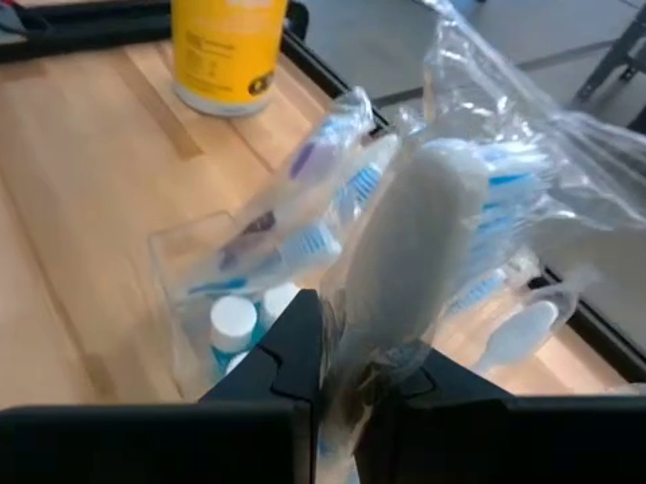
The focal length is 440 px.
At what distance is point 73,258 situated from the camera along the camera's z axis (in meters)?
0.304

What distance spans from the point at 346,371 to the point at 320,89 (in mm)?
484

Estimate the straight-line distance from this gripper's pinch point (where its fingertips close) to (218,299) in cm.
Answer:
13.5

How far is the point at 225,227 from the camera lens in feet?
1.166

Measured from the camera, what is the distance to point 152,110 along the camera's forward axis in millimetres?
419

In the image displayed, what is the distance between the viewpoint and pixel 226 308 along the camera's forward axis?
206 millimetres

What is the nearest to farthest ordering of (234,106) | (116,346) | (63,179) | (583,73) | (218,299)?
1. (218,299)
2. (116,346)
3. (63,179)
4. (234,106)
5. (583,73)

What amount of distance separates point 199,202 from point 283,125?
0.140 m

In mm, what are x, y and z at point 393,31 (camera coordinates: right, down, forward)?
(401, -1207, 2521)

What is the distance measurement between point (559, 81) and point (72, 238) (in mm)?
2986

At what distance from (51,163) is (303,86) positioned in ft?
0.926

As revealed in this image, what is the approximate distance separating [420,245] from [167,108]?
0.424 metres

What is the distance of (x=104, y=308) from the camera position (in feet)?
0.948

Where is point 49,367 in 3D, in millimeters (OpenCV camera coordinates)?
(-168, 77, 257)

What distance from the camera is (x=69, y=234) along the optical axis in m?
0.315

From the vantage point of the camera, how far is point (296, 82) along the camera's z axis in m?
0.509

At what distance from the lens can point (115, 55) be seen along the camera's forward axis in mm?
456

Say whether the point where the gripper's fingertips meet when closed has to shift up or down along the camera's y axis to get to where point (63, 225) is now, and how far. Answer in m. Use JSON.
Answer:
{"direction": "up", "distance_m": 0.030}

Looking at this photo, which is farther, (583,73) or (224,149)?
(583,73)

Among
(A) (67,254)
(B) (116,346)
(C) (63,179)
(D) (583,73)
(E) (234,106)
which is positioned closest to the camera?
(B) (116,346)

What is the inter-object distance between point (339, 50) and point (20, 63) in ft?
6.662

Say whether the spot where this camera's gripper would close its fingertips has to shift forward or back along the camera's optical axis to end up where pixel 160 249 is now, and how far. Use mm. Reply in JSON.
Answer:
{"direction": "forward", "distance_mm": 218}

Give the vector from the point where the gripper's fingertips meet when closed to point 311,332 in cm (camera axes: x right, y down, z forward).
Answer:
(-0.5, -0.1, -2.9)

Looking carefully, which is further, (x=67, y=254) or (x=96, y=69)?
(x=96, y=69)

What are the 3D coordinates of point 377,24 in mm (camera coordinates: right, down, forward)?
(311, -1252, 2528)

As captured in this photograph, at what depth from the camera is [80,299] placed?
28.8 cm

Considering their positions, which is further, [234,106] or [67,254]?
[234,106]
